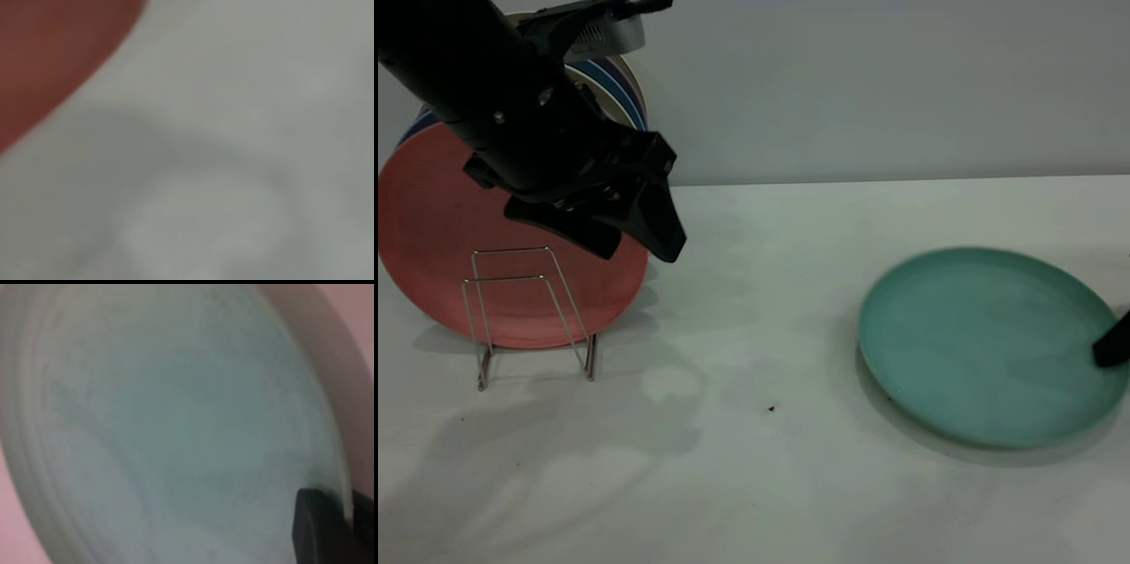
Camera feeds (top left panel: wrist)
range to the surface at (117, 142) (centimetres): 25.7
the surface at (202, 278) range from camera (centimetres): 25.9
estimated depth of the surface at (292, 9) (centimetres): 27.2
